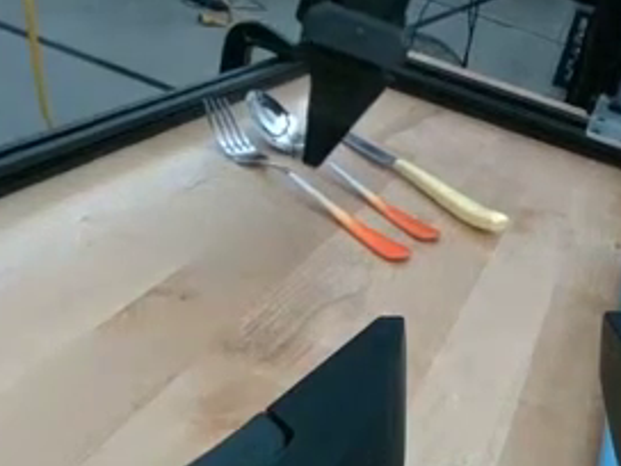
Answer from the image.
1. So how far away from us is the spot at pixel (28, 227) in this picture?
0.421m
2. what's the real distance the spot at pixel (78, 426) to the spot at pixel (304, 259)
0.172m
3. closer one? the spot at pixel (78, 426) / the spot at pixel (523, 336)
the spot at pixel (78, 426)
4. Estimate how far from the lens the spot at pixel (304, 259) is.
0.443m
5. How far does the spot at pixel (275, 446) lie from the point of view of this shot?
0.069m
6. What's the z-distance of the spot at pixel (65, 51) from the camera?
3.054m
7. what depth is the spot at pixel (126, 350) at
0.349m
